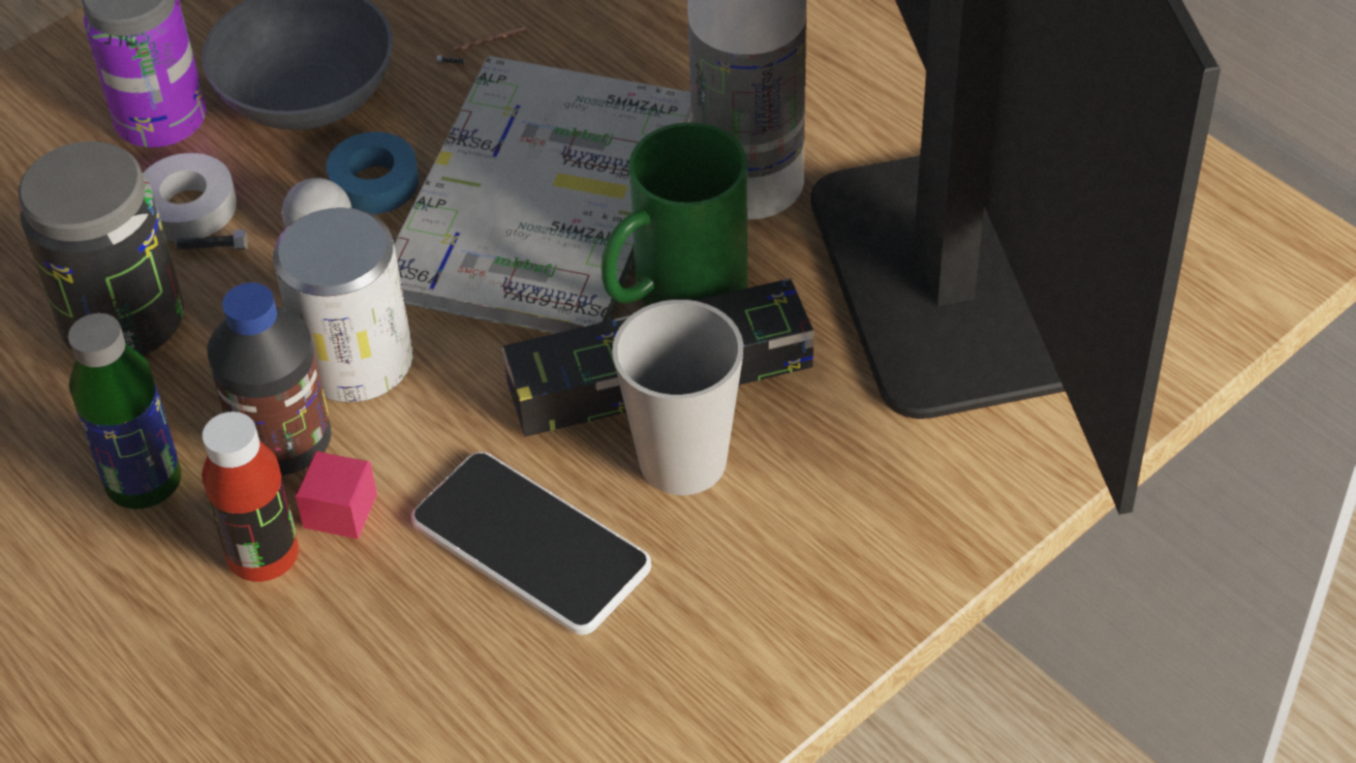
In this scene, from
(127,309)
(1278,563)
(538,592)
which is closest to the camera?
(538,592)

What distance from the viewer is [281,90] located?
169.3 centimetres

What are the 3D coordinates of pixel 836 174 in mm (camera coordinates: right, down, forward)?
(108, -141, 1615)

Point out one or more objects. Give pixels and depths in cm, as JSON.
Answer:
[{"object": "bottle", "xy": [247, 500], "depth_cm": 136.2}, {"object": "bolt", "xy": [215, 241], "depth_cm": 159.3}]

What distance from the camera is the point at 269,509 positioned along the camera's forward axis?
1.38 m

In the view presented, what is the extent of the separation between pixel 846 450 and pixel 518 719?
10.80 inches

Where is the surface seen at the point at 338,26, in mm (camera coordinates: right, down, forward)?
(-245, -257, 1711)

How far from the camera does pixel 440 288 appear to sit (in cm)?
155.1

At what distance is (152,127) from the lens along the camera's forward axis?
1.64 meters

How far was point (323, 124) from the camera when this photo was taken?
164.6 centimetres

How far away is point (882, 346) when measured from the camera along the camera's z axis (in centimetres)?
151.6

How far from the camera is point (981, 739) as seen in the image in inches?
89.04

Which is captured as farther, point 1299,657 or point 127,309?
point 1299,657

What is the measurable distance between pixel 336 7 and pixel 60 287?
0.34 meters

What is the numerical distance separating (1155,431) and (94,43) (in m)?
0.75

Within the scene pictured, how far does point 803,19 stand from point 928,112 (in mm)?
105

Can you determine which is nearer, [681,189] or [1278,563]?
[681,189]

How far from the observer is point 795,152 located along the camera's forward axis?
1.58 metres
